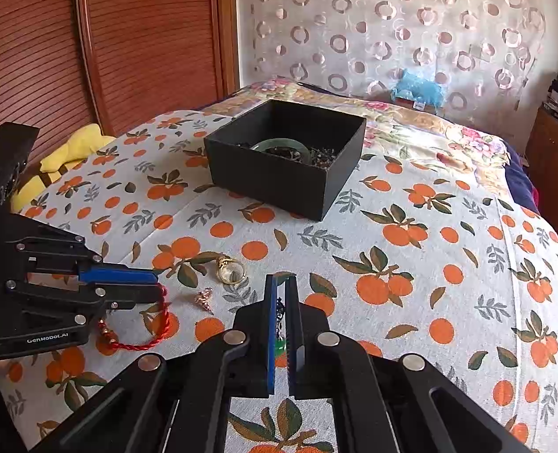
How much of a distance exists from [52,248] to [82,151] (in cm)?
56.3

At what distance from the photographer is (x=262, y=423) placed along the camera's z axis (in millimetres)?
127

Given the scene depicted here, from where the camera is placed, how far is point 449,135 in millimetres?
1029

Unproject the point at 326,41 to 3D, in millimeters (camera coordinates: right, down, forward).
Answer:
(353, -1389, 1681)

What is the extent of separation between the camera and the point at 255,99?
3.955ft

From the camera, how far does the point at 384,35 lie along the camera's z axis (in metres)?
1.47

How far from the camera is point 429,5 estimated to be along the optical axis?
1161 millimetres

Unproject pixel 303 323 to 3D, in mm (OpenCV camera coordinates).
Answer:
(9, 33, 89)

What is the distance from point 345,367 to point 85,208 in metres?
0.33

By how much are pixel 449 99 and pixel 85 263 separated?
7.072ft

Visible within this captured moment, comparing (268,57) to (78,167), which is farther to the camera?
(268,57)

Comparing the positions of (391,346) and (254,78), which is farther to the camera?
(254,78)

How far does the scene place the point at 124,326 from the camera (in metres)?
0.17

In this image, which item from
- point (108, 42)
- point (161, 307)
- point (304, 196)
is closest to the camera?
point (161, 307)

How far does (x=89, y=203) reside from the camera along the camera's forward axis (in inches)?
10.73

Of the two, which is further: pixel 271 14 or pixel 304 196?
pixel 271 14

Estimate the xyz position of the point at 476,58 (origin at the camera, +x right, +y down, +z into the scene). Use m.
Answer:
(1.359, -1.141, 1.225)

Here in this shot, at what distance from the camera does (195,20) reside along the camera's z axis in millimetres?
932

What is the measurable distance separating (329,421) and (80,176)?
1.374ft

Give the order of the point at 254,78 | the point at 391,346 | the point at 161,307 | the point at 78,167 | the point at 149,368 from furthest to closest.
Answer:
the point at 254,78 → the point at 78,167 → the point at 161,307 → the point at 391,346 → the point at 149,368

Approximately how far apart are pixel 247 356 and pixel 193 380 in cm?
2.0

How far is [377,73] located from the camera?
169.0 centimetres

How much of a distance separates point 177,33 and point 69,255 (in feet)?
3.79
